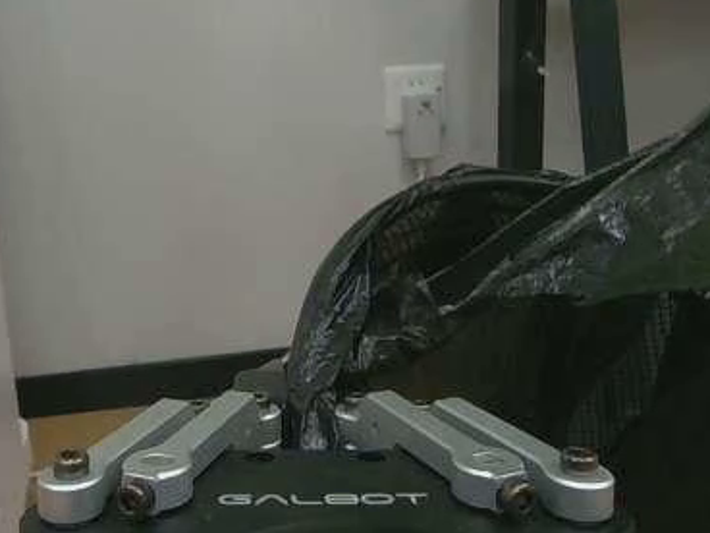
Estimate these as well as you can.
The point at (344, 205) lies at roughly 1037 millimetres from the camera.
The point at (245, 252) lies at roughly 1018 millimetres from the camera.
Looking through the camera, the point at (572, 128) is about 1100 millimetres away.
The photo places the point at (664, 24) at a depth of 1097 millimetres.
In camera coordinates, the point at (139, 389) has a depth of 1013 millimetres.
